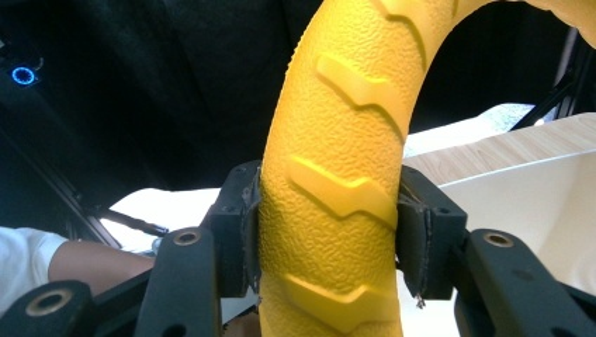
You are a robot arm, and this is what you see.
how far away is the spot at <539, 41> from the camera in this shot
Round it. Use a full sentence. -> The spot at <539, 41> lies at roughly 112 centimeters from the camera.
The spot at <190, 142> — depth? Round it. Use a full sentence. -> The image puts the spot at <190, 142> at a depth of 122 centimeters.
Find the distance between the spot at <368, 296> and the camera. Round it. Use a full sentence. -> Relative to the camera, the spot at <368, 296> sits at a depth of 8 centimeters.
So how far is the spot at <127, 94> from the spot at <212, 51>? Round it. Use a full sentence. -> A straight line from the spot at <127, 94> to the spot at <212, 51> would be 36 centimeters long.
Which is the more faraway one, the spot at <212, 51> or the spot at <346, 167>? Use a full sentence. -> Comparing how far the spot at <212, 51> and the spot at <346, 167> are from the camera, the farther is the spot at <212, 51>.
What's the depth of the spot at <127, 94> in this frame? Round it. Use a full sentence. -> Looking through the camera, the spot at <127, 94> is about 109 centimeters away.
